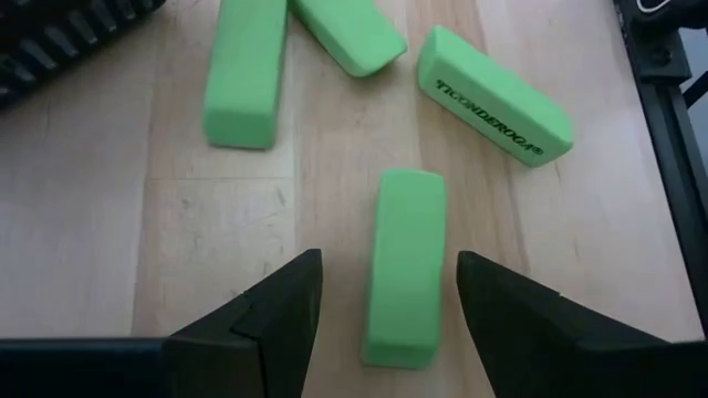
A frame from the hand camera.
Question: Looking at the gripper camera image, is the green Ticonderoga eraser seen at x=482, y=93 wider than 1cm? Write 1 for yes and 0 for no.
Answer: 1

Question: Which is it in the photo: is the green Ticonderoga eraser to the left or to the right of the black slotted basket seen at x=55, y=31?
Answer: Right.

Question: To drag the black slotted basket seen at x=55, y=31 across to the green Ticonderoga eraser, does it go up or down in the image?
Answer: Down.

